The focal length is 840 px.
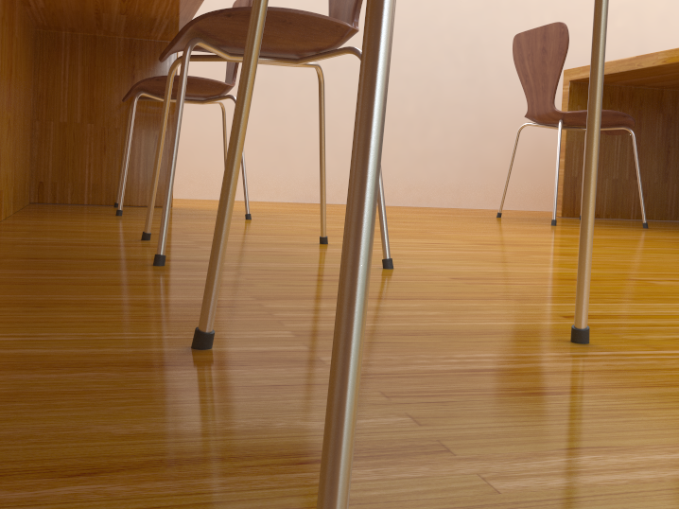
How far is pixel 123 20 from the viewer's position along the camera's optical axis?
2.40 metres

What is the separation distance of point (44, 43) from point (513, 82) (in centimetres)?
219

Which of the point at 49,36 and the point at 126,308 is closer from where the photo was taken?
the point at 126,308

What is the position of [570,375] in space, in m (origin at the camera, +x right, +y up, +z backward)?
(0.18, -0.10, -0.67)

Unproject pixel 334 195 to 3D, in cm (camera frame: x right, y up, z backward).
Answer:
(-2, 27, -377)

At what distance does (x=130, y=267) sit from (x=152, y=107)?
1669 millimetres

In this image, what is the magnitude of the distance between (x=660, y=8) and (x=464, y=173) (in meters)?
1.33

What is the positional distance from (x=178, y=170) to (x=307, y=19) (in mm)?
2370

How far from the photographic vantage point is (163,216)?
1.25m

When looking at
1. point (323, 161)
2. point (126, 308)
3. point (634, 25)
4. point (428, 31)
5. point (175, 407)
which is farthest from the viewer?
point (634, 25)

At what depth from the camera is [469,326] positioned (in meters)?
0.86

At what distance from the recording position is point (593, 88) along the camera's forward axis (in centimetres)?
73

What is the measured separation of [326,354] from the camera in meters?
0.70

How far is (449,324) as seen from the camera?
868 mm

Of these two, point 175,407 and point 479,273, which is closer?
point 175,407

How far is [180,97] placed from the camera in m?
1.27

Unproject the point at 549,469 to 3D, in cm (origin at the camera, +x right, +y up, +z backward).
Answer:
(11, -11, -45)

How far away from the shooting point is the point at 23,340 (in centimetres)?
70

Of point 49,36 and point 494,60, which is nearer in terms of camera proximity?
point 49,36

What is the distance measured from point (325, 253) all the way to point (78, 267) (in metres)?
0.50

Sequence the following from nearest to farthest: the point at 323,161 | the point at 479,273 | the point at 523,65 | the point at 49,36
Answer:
the point at 479,273, the point at 323,161, the point at 49,36, the point at 523,65

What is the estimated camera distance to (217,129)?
3.59 meters

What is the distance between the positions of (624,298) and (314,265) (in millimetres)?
476
